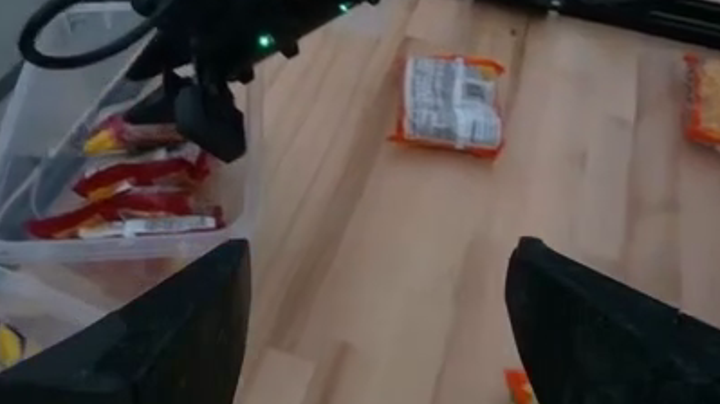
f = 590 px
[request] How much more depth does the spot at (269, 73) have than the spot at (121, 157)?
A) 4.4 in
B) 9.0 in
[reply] B
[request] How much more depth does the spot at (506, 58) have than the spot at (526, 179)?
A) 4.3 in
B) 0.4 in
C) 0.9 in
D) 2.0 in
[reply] A
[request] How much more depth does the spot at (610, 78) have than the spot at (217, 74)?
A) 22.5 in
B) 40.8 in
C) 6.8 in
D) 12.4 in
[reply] D
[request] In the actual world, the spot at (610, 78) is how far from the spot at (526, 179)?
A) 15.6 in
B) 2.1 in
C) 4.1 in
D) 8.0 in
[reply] D
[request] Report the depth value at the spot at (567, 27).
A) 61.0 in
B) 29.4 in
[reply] B
